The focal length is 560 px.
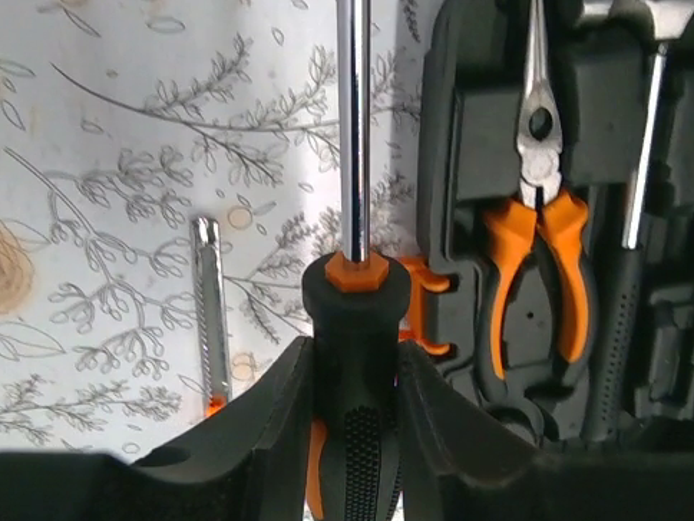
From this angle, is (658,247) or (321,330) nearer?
(321,330)

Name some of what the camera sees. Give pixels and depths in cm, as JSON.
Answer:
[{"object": "screwdriver", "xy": [354, 412], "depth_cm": 13.1}]

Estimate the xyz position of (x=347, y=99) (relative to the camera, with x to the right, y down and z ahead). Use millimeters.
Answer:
(0, -30, 106)

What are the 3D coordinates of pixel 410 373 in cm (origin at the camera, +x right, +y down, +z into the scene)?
(1.3, 2.3, 11.2)

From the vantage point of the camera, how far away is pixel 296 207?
0.217m

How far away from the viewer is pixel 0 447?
0.232 metres

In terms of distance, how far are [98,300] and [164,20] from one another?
0.105 m

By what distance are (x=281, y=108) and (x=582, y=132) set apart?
0.358 ft

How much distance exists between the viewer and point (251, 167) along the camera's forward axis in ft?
0.683

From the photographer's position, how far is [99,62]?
18.6 centimetres

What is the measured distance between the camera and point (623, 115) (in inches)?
7.88

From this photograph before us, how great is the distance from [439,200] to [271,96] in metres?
0.070

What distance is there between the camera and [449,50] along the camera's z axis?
17.6cm

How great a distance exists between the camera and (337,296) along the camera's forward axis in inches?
4.72

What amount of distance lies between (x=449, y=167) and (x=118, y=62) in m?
0.115

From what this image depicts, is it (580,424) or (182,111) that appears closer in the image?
(182,111)

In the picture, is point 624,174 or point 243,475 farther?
point 624,174

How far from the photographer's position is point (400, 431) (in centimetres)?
12.0
